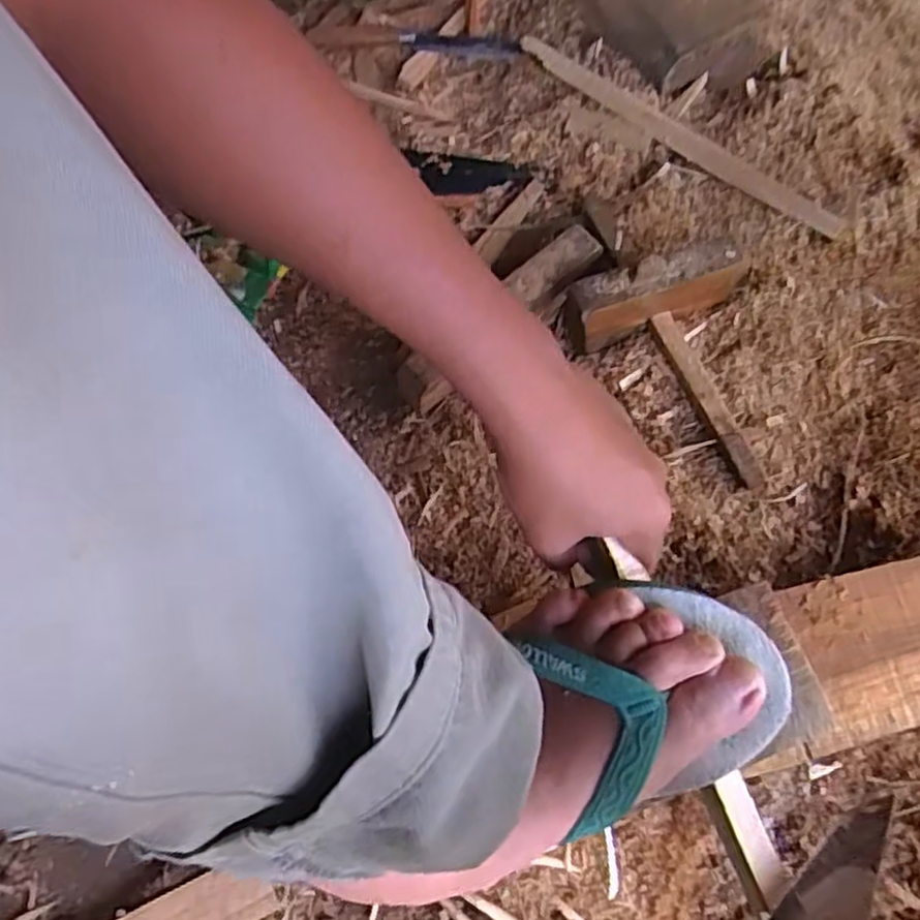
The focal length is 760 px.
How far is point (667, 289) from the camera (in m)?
0.559
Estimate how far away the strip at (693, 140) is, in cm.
67.3
